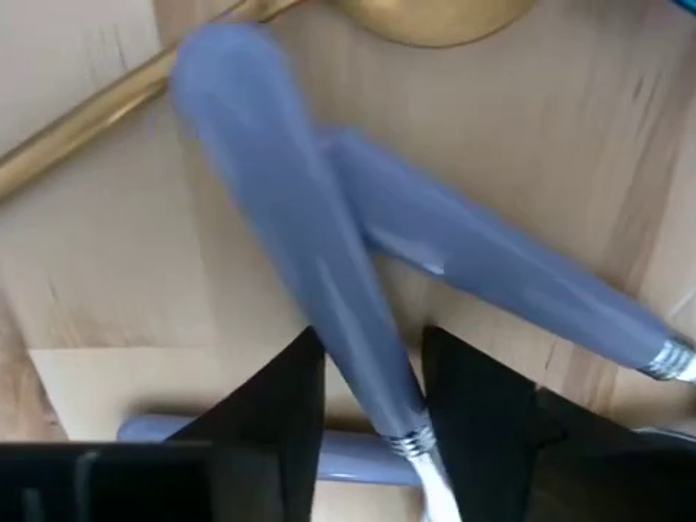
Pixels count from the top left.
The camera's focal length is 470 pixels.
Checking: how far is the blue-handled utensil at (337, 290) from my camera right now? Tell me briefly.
That's 8.2 centimetres.

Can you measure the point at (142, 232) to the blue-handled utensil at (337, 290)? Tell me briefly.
Approximately 3.8 centimetres.

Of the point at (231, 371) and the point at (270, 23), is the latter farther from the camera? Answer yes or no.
no

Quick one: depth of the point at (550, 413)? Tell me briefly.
Looks like 6.6 centimetres.

